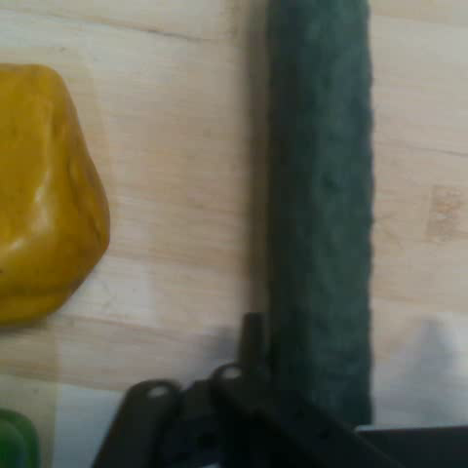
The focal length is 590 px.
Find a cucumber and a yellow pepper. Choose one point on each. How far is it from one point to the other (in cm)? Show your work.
Cucumber: pixel (321, 195), depth ≈ 18.7 cm
Yellow pepper: pixel (21, 195), depth ≈ 17.9 cm
Offset in the image plane ≈ 9.1 cm
Depth offset = 18.7 - 17.9 = 0.8 cm
Total distance = √(offset in the image plane² + depth offset²) = √(9.1² + 0.8²) = 9.1 cm
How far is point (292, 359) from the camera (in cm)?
18.1
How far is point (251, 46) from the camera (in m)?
0.24
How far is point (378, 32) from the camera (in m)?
0.25
